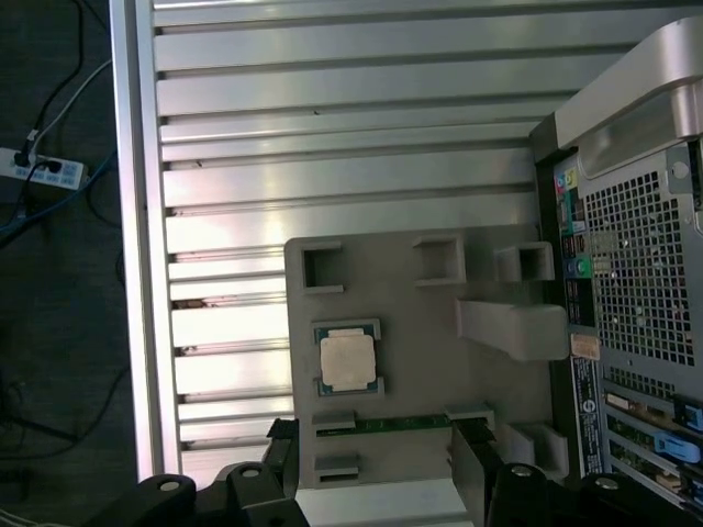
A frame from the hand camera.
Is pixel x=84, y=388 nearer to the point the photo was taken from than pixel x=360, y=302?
no

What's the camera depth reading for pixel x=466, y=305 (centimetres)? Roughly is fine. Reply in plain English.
Roughly 35 centimeters from the viewpoint.

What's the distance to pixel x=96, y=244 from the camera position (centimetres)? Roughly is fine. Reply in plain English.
It's about 118 centimeters away.

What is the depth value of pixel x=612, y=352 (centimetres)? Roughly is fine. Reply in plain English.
Maybe 30 centimeters.

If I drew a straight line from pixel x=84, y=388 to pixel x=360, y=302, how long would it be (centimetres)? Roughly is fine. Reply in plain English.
approx 113 centimeters

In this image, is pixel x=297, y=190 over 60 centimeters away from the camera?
no

